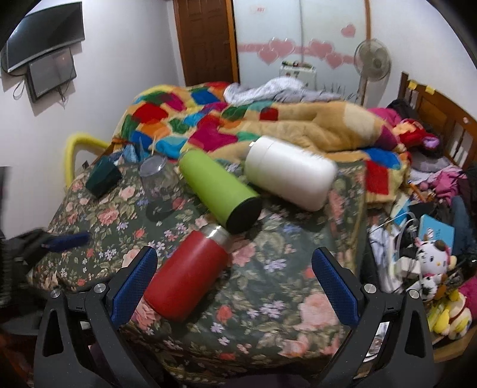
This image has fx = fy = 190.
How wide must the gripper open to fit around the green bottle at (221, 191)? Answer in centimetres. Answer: 6.3 cm
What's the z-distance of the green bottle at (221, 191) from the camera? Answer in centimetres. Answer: 25.3 cm
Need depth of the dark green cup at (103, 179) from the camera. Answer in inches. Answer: 13.8 in
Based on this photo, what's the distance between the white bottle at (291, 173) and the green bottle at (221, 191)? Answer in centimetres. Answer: 10.1 cm
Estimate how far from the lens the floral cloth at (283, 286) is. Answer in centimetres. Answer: 21.2 cm
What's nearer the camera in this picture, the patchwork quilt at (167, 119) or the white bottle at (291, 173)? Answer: the white bottle
